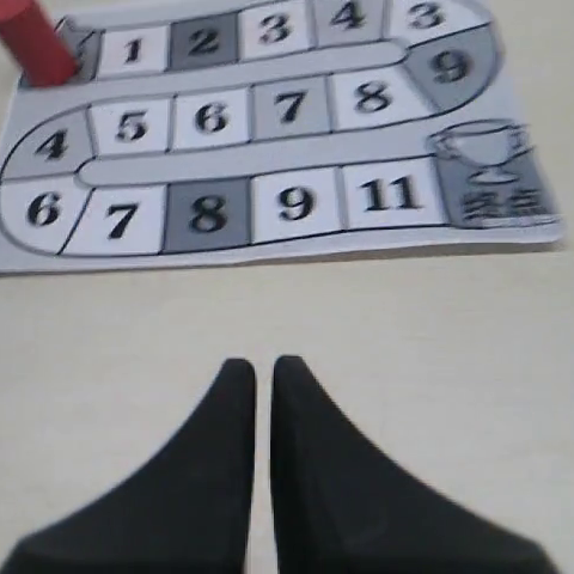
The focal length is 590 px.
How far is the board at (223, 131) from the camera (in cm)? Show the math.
Actual size ≈ 29.9 cm
Edge pixels: (0, 141), (521, 119)
Size in pixels = √((521 - 0)² + (141 - 119)²) = 521 px
Depth = focal length · actual size / size in pixels = 590 · 29.9 / 521 = 33.9 cm
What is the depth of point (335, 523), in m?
0.060
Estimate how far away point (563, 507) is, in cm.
21.5
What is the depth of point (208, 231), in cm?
30.3
